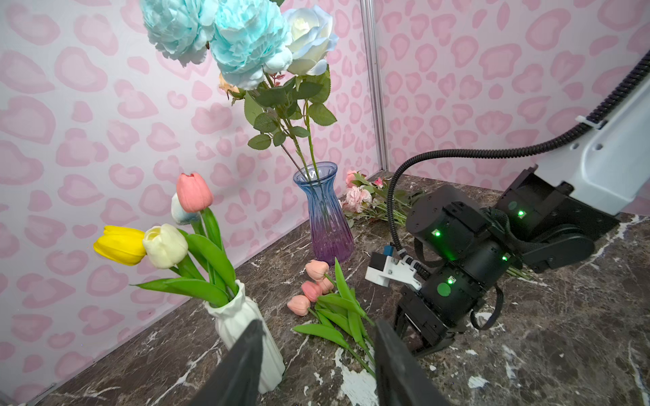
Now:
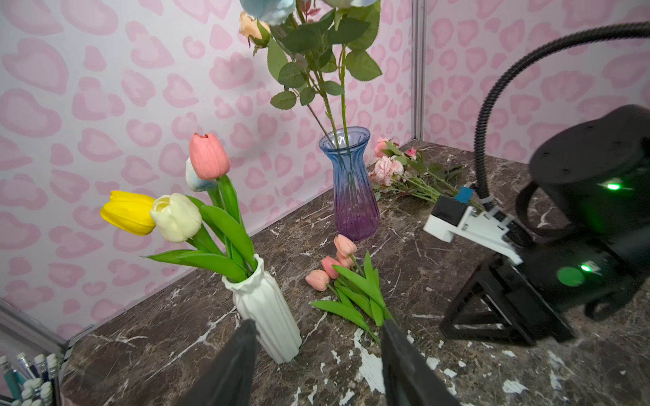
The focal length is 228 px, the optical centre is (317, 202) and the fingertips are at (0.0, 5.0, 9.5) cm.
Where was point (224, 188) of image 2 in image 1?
[207, 220]
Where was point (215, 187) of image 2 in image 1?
[198, 220]
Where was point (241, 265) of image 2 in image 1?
[224, 290]
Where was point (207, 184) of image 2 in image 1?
[191, 217]
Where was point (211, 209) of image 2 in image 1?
[196, 237]
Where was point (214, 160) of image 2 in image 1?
[199, 195]
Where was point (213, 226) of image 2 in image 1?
[197, 253]
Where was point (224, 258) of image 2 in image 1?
[208, 283]
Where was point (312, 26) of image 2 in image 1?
[278, 89]
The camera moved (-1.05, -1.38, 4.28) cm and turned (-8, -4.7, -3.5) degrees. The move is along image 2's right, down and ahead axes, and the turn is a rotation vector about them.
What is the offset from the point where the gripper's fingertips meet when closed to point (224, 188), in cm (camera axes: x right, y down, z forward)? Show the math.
In image 1: (207, 220)
Lens distortion: small
Corrected for the turn = (207, 220) rotated by (8, 4.7, 3.5) degrees = (229, 182)
Shift in y = 182 - 188 = -6 px, too small to triangulate
Estimated depth: about 25.6 cm
Right of the camera: about -10.5 cm
Down from the camera: about -1.4 cm
From the fingertips = (right, down, depth) - fingertips = (-10.5, -1.4, 25.6) - (0.0, 5.0, 9.5) = (-10.5, -6.4, 16.1) cm
Is that point where the fingertips would close? no
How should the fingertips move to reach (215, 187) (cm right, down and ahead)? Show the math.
In image 1: (198, 220)
Lens distortion: small
Corrected for the turn = (198, 220) rotated by (8, 4.7, 3.5) degrees = (221, 182)
Shift in x = 221 - 215 = 6 px, too small to triangulate
Estimated depth: about 25.9 cm
Right of the camera: about -11.7 cm
Down from the camera: about -1.5 cm
From the fingertips = (right, down, depth) - fingertips = (-11.7, -1.5, 25.9) - (0.0, 5.0, 9.5) = (-11.7, -6.5, 16.4) cm
Is that point where the fingertips would close? no
